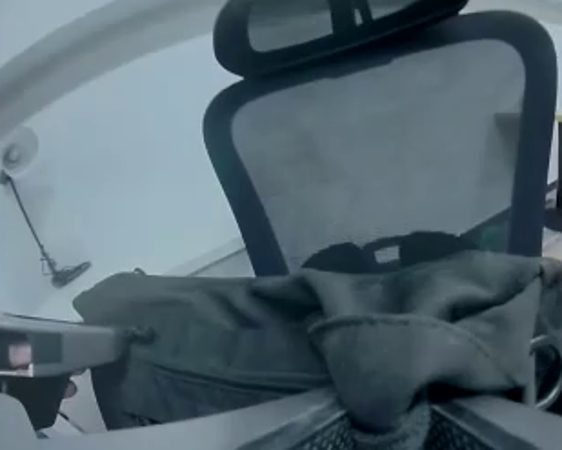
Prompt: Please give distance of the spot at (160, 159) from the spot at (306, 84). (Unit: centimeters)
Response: Estimated: 76.1 cm.

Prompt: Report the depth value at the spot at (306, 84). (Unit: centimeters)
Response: The camera is 39.0 cm from the spot at (306, 84).

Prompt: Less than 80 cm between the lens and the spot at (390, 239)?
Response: Yep.

